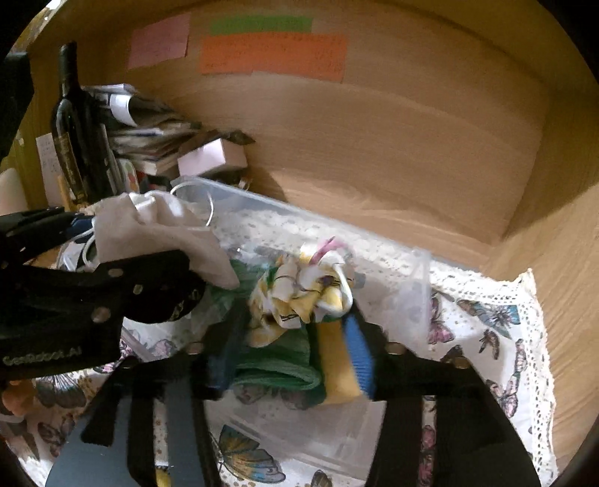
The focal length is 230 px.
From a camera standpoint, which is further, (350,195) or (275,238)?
(350,195)

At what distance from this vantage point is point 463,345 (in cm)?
16.8

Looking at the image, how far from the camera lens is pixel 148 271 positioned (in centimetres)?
10.3

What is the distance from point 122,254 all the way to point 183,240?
37 mm

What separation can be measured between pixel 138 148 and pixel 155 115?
8.2 centimetres

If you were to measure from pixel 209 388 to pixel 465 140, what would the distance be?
0.356m

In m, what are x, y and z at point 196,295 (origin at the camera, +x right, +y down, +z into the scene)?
(-0.062, 0.030, 0.137)

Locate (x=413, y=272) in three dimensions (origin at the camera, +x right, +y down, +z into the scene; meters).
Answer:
(0.093, 0.018, 0.162)

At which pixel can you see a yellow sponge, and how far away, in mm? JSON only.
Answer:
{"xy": [337, 363], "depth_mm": 124}

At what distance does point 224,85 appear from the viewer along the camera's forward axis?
0.262 m

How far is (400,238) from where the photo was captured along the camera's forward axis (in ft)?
1.094

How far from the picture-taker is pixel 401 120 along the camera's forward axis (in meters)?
0.237

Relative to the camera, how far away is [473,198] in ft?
0.850

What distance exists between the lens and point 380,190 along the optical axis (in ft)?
0.991

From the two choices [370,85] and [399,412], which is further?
[370,85]

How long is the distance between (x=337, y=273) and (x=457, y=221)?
0.290 metres

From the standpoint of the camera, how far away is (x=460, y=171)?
0.806ft

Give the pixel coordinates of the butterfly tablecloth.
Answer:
(498, 318)

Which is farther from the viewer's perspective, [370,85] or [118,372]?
[370,85]
